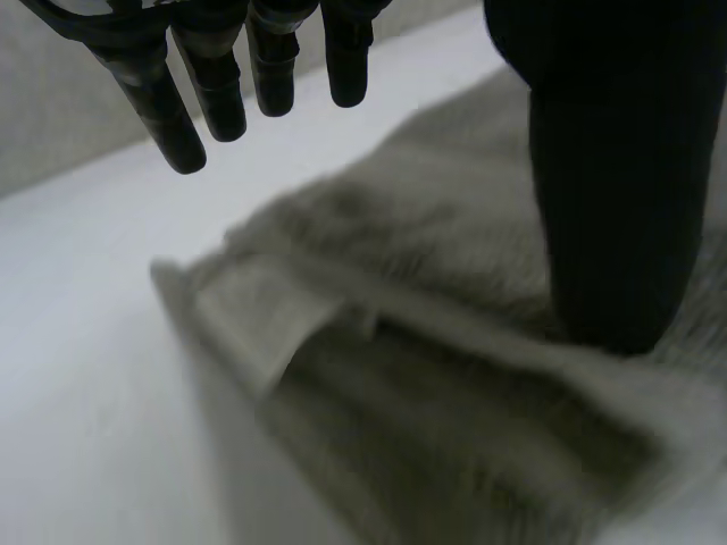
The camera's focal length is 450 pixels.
Q1. For the point at (48, 412) and the point at (39, 256), whose distance to the camera is larger? Reply in plain English.
A1. It would be the point at (39, 256).

Q2. Of the point at (32, 246) and the point at (298, 86), which has the smaller depth? Reply in plain English.
A2. I'd say the point at (32, 246).

Q3. Compute the norm of the vector from the point at (109, 275) to the point at (39, 256). Answer in cm. Reply in plain English.
A3. I'd say 9.4 centimetres.

Q4. From this vantage point, how far off is the point at (38, 202) (cm)? Reply in plain English.
A4. The point at (38, 202) sits about 50.6 centimetres away.

